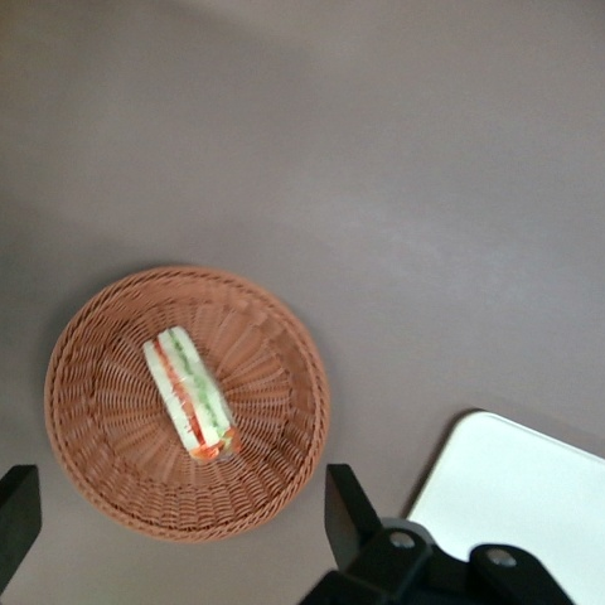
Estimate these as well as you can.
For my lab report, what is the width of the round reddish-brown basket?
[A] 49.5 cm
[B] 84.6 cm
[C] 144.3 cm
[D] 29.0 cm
[D]
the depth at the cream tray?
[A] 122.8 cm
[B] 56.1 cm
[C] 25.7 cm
[B]
